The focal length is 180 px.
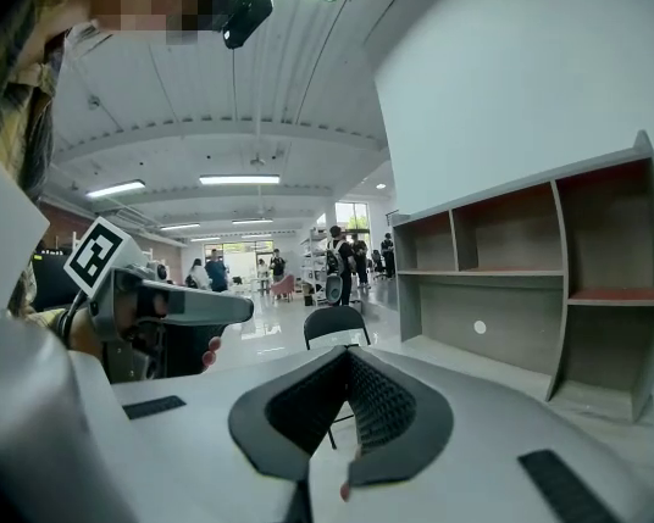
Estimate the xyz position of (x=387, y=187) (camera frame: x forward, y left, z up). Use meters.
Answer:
(3.845, -1.358, 1.704)

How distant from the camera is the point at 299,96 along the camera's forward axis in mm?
1579

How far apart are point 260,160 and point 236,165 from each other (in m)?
0.761

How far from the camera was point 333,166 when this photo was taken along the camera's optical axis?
3.132 m

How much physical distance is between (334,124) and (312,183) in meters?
1.772

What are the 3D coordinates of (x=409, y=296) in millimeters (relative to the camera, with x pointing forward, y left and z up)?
(819, -390, -174)

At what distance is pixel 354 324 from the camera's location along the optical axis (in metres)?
1.319

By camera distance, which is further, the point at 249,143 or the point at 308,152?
the point at 308,152

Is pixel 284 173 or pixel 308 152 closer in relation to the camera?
pixel 308 152

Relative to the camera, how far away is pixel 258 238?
4.478 meters

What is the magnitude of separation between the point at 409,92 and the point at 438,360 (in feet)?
4.284

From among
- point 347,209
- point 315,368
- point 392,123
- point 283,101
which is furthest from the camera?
point 347,209

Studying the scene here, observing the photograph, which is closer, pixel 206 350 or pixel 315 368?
pixel 315 368

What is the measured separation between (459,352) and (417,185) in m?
0.777

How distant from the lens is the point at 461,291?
0.619 metres

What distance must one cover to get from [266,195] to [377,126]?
2563 mm

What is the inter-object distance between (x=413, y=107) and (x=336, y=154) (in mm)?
2261

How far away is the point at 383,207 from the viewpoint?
4040 mm

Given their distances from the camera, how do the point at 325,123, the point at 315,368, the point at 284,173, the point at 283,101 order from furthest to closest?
the point at 284,173
the point at 325,123
the point at 283,101
the point at 315,368

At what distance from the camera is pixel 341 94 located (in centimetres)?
157.3

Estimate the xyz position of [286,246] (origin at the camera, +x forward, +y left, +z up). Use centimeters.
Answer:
(462.6, 103.8, 36.4)

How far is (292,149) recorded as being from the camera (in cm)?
251.7

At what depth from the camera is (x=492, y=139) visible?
403mm
